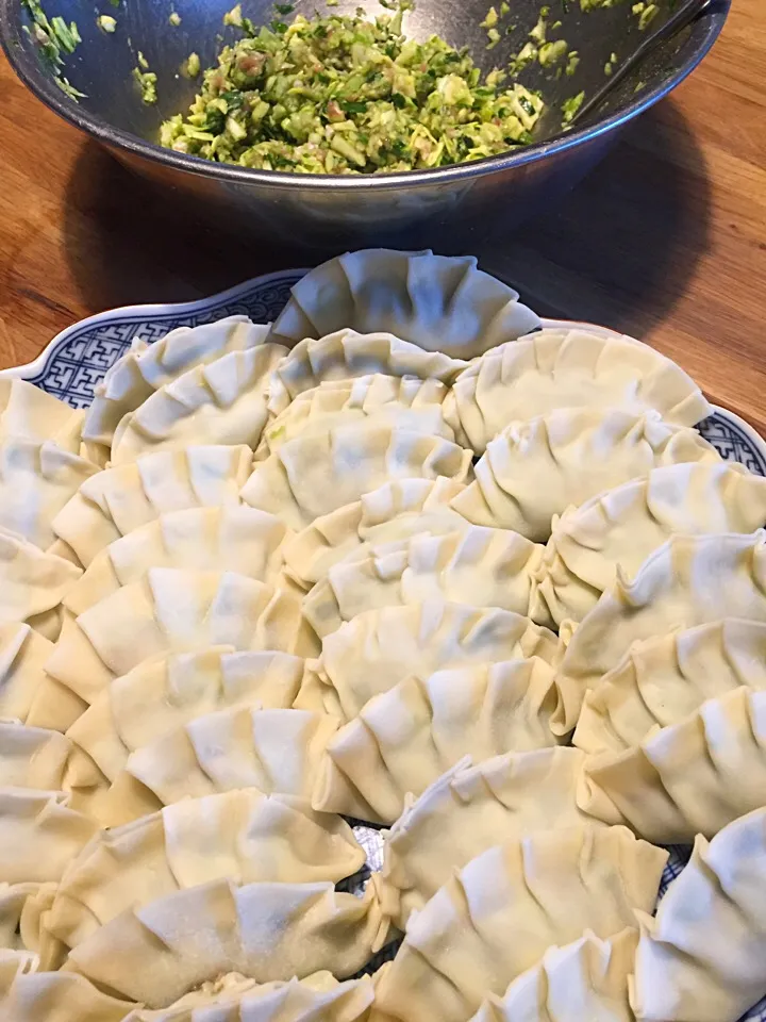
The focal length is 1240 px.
Let me know the depth of the dumpling wrapper at (231, 937). Use mm. Format: JSON Answer: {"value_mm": 320}
Estimate depth: the point at (29, 697). Use mm. Format: JSON Answer: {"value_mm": 373}
What depth does the camera see the point at (401, 564) at? Use mm. Format: JSON Answer: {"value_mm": 376}
Along the viewing direction, how far away is the pale yellow dough wrapper at (199, 855)? Use mm. Format: JSON Answer: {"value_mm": 332}
From the camera's point of view, is the point at (184, 753) more than 210 mm away? Format: JSON Answer: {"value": true}
